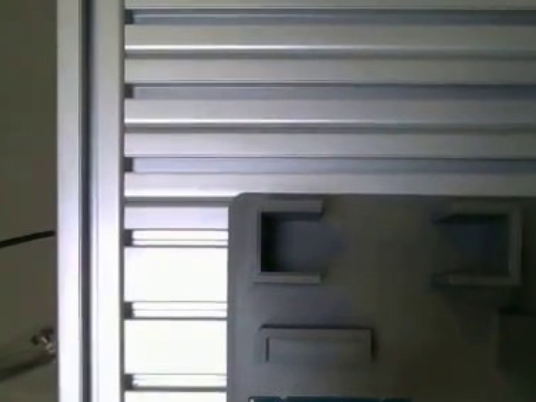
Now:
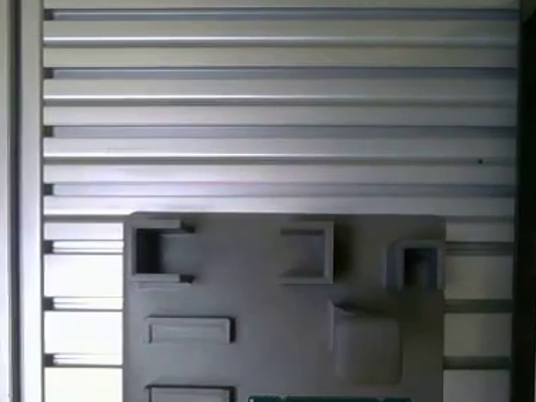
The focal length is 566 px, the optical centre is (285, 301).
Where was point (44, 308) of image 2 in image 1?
[124, 316]
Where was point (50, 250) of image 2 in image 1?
[132, 242]
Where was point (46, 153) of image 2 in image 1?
[127, 120]
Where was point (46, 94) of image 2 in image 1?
[127, 46]
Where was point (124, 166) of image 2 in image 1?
[228, 135]
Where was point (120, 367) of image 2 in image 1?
[223, 390]
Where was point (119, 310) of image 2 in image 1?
[222, 318]
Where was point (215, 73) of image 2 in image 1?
[345, 18]
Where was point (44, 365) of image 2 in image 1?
[124, 389]
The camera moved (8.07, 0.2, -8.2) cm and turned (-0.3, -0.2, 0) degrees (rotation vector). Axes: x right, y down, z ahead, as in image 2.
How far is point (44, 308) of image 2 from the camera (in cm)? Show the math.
Same point in image 1: (124, 316)
Lens distortion: small
Corrected for the turn = (124, 316) rotated by (0.3, 0.2, 0) degrees = (126, 313)
Shift in x = 126 - 44 = 82 px
Pixels from centre = 126 - 285 = -159 px
Depth = (focal length * move right - pixels from centre * move ahead) / shift = (566 * 8.07 - (-159) * (-8.2)) / 82 = (4567.62 - 1303.8) / 82 = 3263.82 / 82 = 39.8 cm
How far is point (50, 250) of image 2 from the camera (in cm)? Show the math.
Same point in image 1: (132, 242)
Lens distortion: small
Corrected for the turn = (132, 242) rotated by (0.3, 0.2, 0) degrees = (134, 239)
Shift in x = 134 - 50 = 84 px
Pixels from centre = 134 - 285 = -151 px
Depth = (focal length * move right - pixels from centre * move ahead) / shift = (566 * 8.07 - (-151) * (-8.2)) / 84 = (4567.62 - 1238.2) / 84 = 3329.42 / 84 = 39.6 cm
